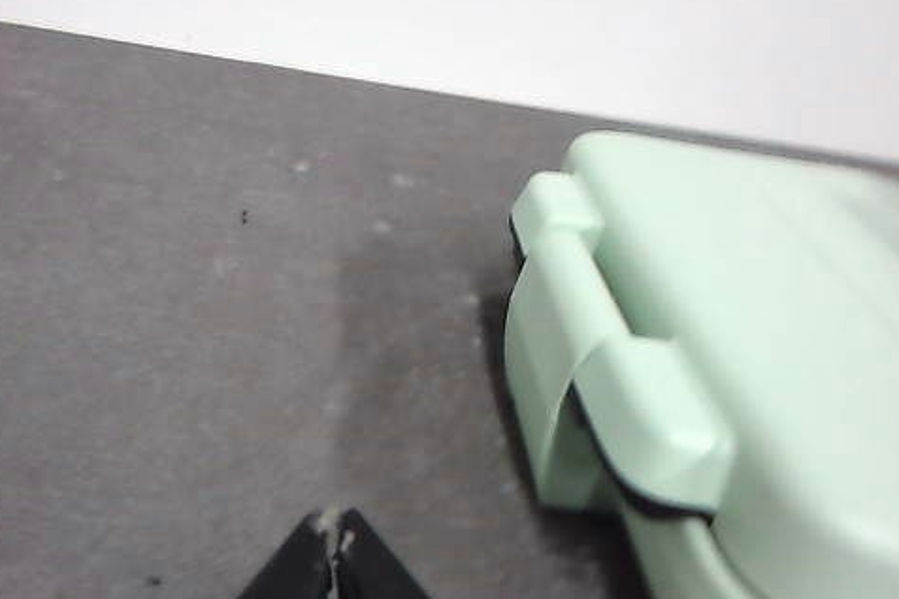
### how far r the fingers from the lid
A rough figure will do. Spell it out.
six inches

